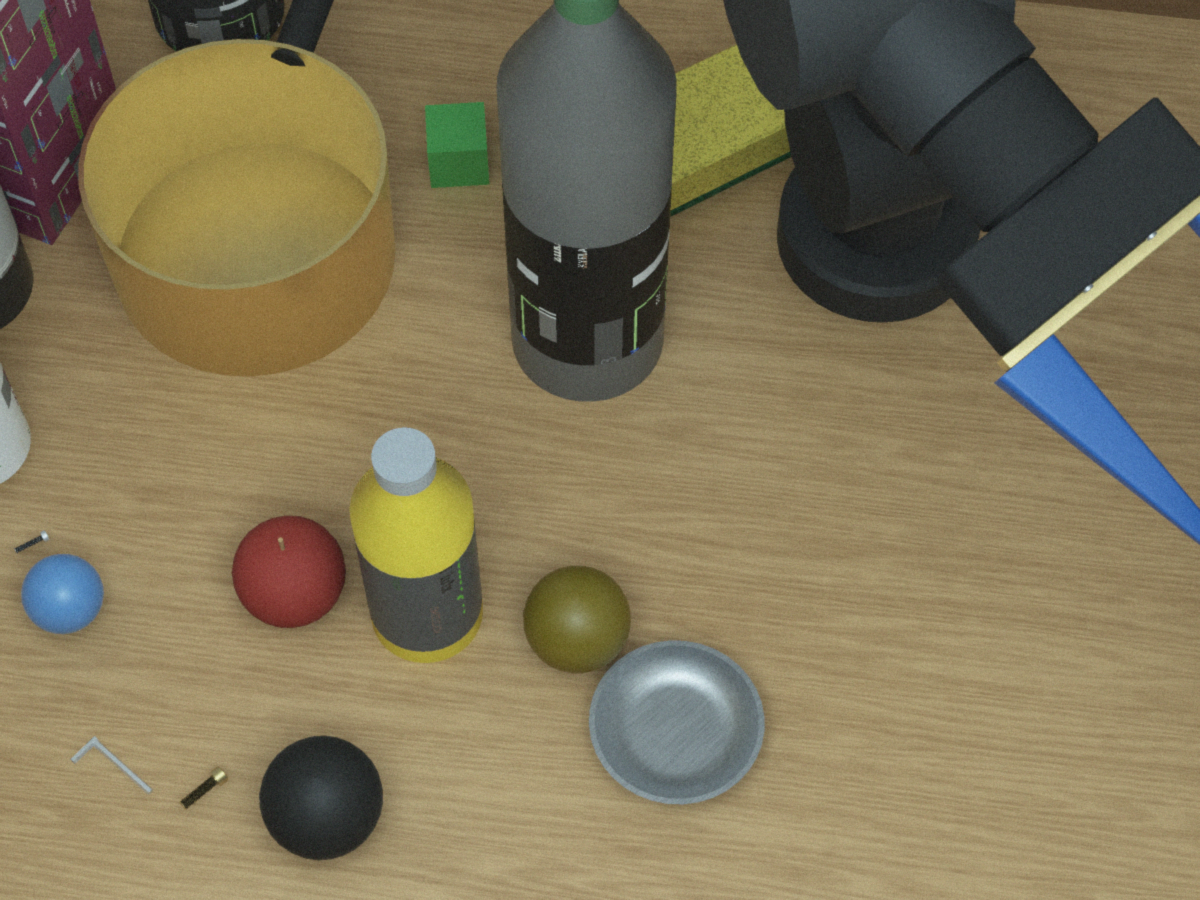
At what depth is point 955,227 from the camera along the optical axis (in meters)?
1.30

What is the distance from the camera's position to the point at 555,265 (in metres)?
1.17

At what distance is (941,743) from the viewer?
1.19m

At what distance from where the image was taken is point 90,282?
132.5 centimetres

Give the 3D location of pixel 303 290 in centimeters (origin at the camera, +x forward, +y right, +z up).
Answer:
(123.2, -16.1, 8.7)

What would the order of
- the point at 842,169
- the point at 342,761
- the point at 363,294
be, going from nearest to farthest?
1. the point at 342,761
2. the point at 842,169
3. the point at 363,294

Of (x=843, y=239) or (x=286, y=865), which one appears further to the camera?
(x=843, y=239)

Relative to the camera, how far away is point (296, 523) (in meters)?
1.19

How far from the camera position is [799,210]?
130.8 centimetres

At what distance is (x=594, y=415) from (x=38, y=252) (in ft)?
1.14

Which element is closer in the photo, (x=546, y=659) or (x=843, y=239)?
(x=546, y=659)

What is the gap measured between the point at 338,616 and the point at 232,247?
24.8 centimetres

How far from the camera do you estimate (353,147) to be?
133.3 centimetres

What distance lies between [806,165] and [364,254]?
0.25 m

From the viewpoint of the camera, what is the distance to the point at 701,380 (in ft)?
4.24

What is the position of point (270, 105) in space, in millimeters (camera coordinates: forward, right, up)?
(1337, -195, 203)

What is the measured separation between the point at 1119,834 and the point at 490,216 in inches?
19.98
